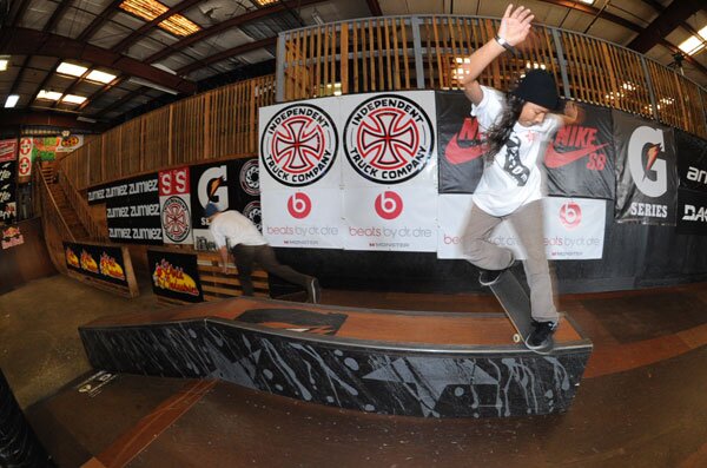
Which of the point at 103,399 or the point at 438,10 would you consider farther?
the point at 438,10

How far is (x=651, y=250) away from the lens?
427 centimetres

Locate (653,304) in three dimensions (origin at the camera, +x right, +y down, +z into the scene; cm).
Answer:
(397, 94, 366)

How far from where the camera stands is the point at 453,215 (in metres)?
3.85

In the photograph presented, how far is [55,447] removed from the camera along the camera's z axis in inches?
85.2

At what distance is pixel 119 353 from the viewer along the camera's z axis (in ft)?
10.1

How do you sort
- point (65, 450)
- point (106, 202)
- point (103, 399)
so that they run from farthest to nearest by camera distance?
1. point (106, 202)
2. point (103, 399)
3. point (65, 450)

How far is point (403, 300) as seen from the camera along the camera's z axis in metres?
3.88

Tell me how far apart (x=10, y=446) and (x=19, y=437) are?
0.20ft

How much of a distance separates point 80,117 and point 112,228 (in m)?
9.91

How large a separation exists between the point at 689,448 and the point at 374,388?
173 centimetres

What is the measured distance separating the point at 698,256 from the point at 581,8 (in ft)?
21.2

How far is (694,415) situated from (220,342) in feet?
10.7

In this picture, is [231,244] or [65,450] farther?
[231,244]

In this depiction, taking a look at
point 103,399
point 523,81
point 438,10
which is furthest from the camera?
point 438,10

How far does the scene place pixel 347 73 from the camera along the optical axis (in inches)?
167

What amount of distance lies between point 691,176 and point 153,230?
36.9 feet

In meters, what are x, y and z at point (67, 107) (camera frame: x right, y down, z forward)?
(-13.50, -5.96, 13.08)

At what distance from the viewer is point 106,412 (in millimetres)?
2457

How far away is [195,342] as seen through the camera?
2375mm

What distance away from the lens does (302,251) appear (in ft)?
14.3

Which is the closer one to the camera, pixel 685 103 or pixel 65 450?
pixel 65 450

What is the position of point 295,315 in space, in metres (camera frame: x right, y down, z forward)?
(-0.53, 0.74, 2.51)
